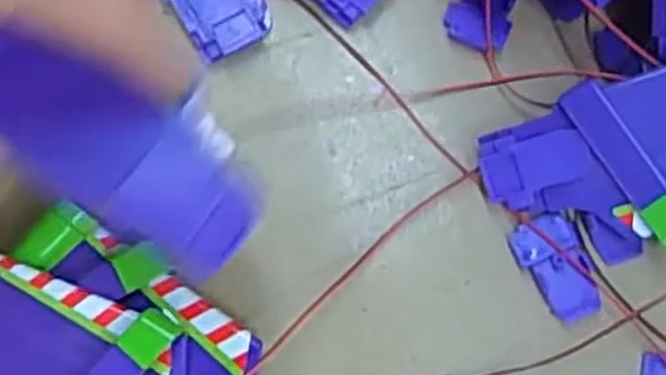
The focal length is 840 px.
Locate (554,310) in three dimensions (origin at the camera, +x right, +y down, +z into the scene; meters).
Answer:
(0.056, 0.031, 0.209)

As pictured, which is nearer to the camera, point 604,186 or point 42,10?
point 42,10

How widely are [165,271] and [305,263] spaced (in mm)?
35

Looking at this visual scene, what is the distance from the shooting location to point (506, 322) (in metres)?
0.210

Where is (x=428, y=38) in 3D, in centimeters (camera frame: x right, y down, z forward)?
(2.7, -4.1, 23.1)

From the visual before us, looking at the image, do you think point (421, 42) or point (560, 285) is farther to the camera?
point (421, 42)

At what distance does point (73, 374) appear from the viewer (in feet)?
0.651

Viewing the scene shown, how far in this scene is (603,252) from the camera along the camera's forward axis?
21.2 cm

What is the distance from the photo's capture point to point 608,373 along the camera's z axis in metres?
0.206

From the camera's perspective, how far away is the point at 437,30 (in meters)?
0.230

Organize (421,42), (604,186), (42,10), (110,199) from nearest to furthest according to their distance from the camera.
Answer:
(42,10), (110,199), (604,186), (421,42)

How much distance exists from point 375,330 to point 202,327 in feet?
0.141

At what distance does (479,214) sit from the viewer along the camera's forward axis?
218mm

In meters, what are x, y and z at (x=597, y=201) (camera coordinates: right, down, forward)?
(0.066, 0.004, 0.207)

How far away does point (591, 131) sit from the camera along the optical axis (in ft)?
0.668

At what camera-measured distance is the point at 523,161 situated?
208 millimetres

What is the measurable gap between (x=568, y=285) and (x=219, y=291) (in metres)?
0.088

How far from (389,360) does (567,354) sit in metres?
0.044

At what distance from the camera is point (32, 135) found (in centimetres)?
17.9

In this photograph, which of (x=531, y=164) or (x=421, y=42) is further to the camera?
(x=421, y=42)

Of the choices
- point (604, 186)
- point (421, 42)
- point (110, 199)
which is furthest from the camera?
point (421, 42)

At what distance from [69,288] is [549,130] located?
0.122 m

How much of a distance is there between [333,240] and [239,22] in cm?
6.5
